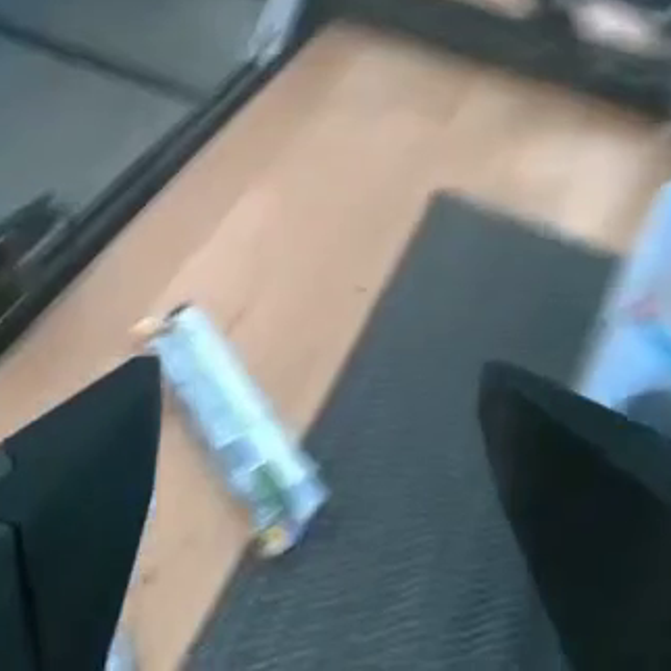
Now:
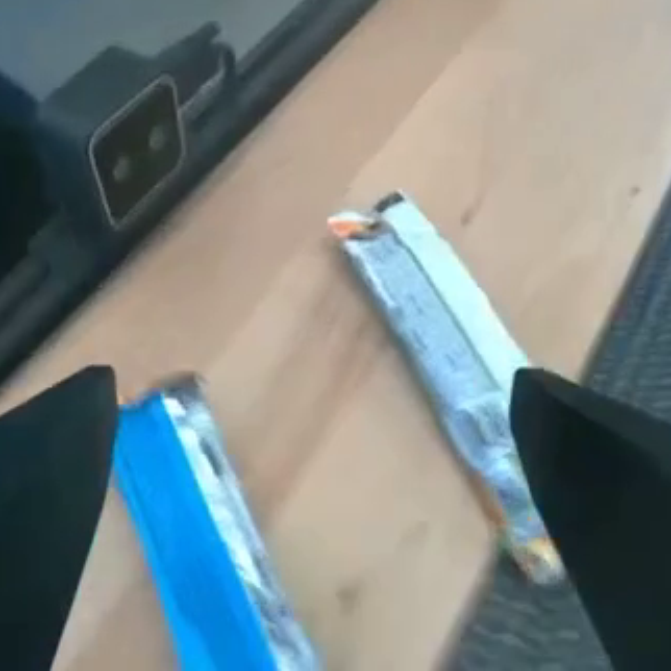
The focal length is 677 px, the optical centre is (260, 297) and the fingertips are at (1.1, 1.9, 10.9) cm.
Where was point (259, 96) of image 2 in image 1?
[93, 238]
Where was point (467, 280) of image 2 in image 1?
[234, 359]
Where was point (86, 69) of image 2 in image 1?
out of view
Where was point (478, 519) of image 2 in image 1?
[235, 522]
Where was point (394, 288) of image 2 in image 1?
[180, 368]
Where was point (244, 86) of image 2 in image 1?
[81, 231]
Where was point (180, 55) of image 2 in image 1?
[19, 220]
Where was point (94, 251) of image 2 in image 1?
out of view
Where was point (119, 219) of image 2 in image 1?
out of view
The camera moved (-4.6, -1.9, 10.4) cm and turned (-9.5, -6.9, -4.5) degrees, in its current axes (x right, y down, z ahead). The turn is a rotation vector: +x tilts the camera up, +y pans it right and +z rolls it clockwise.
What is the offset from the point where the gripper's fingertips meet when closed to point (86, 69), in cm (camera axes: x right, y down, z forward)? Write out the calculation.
Same point in image 1: out of view, so can't triangulate
Estimated depth ≈ 21.7 cm
Right of the camera = (x − centre x) × depth / focal length = (86 − 260) × 21.7 / 677 = -5.6 cm
Down from the camera = (y − centre y) × depth / focal length = (69 − 297) × 21.7 / 677 = -7.3 cm
From the fingertips = (right, down, depth) − fingertips = (-5.6, -7.3, 21.7) − (1.1, 1.9, 10.9) = (-6.7, -9.2, 10.8) cm
Would the fingertips close on that exact spot? no
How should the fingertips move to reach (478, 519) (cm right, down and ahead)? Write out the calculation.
Same point in image 1: (235, 522)
Lens distortion: small
Without the rotation = (235, 522) rotated by (9.5, 6.9, 4.5) degrees = (304, 404)
Disparity in x = 304 − 478 = -174 px
Pixels from centre = 304 − 260 = 44 px
Depth = (focal length × move right − pixels from centre × move ahead) / disparity = (677 × (-4.6) − 44 × 10.4) / (-174) = (-3114.2 − 457.6) / (-174) = -3571.8 / (-174) = 20.5 cm
Right of the camera = (x − centre x) × depth / focal length = (478 − 260) × 20.5 / 677 = 6.6 cm
Down from the camera = (y − centre y) × depth / focal length = (519 − 297) × 20.5 / 677 = 6.7 cm
From the fingertips = (right, down, depth) − fingertips = (6.6, 6.7, 20.5) − (1.1, 1.9, 10.9) = (5.5, 4.8, 9.6) cm
Would the fingertips close on that exact spot? no
